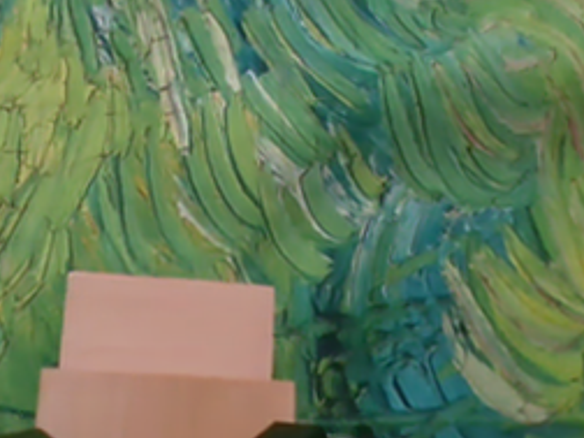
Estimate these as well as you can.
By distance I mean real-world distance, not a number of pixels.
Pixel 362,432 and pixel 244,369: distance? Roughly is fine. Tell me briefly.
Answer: Straight line: 8cm.
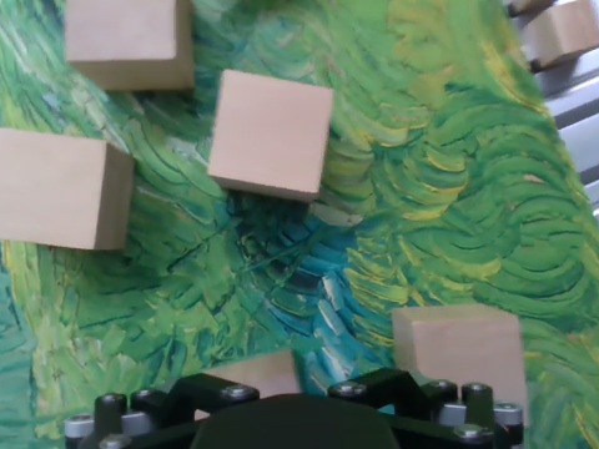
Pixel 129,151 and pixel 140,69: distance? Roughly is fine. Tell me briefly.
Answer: Straight line: 6cm.
